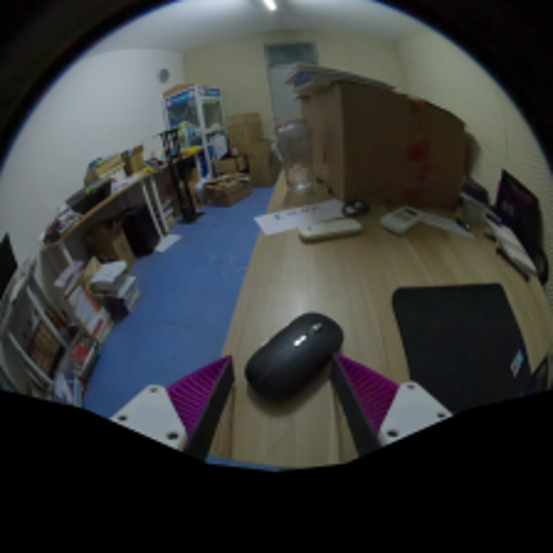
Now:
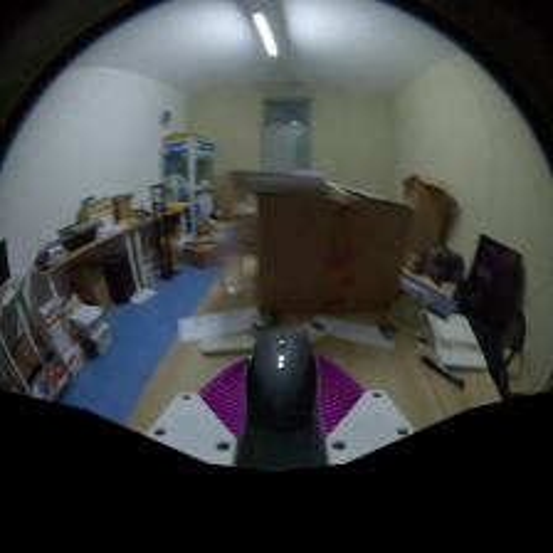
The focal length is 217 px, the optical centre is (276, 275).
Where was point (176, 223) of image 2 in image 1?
[191, 167]
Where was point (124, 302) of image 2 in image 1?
[149, 253]
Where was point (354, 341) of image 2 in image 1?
[443, 229]
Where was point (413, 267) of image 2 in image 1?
hidden
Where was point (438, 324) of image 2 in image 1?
[496, 228]
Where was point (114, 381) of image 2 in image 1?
[149, 336]
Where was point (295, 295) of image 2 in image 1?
[380, 182]
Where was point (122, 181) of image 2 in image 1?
[128, 138]
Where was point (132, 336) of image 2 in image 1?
[162, 285]
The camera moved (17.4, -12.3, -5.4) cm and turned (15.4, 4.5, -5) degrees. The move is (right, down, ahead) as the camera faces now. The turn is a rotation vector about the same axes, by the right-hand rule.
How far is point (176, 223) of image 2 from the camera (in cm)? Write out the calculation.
Same point in image 1: (191, 167)
Lens distortion: too large to triangulate
Depth ≈ 291.1 cm
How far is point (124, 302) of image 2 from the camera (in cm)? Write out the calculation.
Same point in image 1: (149, 253)
Lens distortion: too large to triangulate
Depth ≈ 187.0 cm
